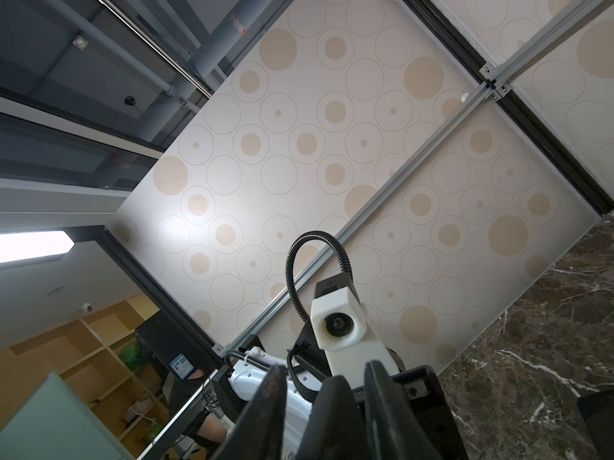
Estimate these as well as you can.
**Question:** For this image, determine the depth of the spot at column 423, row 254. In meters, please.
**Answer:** Roughly 0.695 m.

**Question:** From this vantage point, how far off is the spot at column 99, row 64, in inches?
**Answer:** That's 97.4 in.

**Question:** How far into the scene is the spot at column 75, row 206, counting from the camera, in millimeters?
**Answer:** The spot at column 75, row 206 sits about 2255 mm away.

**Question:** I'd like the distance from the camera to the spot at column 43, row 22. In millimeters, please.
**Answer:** It's roughly 2020 mm from the lens.

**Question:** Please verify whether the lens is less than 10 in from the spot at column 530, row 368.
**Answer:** no

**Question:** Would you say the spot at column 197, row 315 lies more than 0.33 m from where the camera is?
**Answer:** yes

